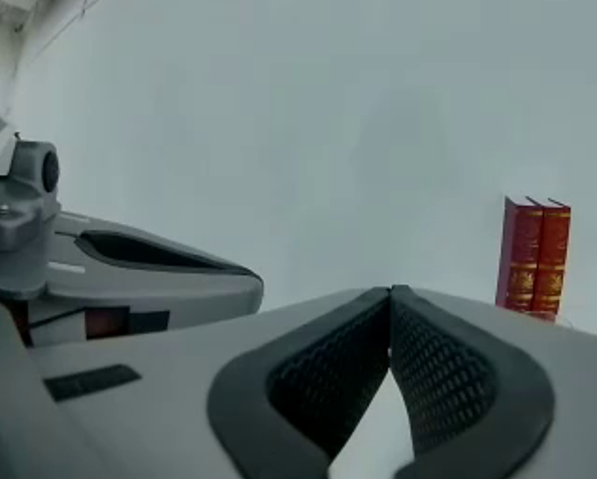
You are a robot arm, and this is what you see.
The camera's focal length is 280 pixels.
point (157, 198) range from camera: 118.5 centimetres.
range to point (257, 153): 84.9 centimetres.
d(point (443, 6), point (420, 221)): 54.3 centimetres.
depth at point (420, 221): 63.0 centimetres.
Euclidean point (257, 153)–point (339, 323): 82.0 centimetres.
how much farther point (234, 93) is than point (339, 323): 77.2 centimetres.
